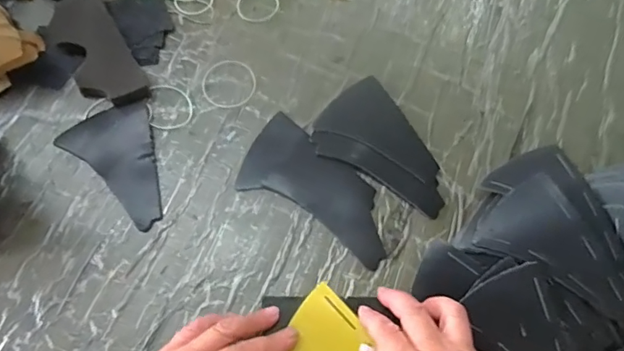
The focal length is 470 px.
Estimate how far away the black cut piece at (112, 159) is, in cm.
42.5
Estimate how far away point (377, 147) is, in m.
0.447
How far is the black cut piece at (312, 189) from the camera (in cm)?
43.2
